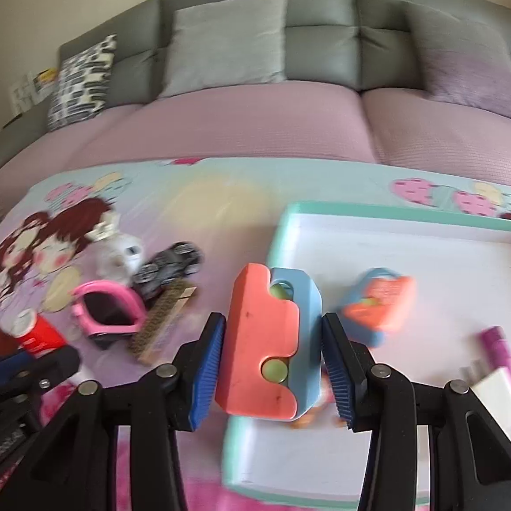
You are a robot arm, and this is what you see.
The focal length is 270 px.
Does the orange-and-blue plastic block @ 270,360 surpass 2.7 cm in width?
yes
